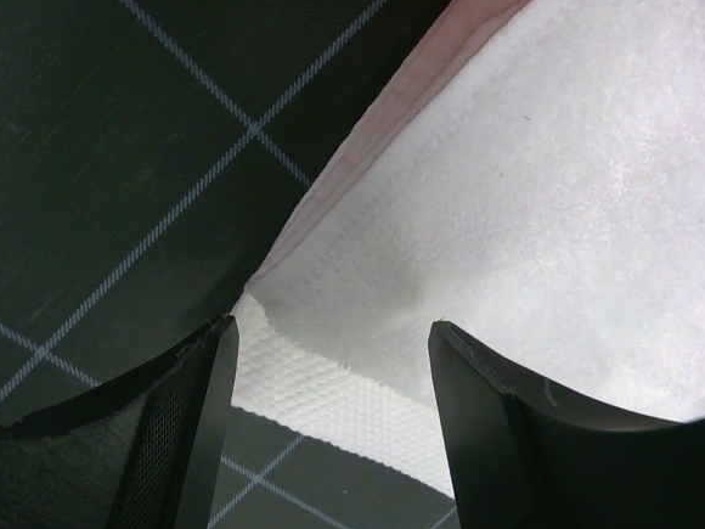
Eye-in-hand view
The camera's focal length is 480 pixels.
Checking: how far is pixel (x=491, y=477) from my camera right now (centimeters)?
9.2 cm
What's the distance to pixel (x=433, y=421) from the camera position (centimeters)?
20.4 cm
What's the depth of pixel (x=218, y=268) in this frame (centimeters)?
17.2 cm
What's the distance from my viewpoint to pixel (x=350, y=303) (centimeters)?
17.3 cm
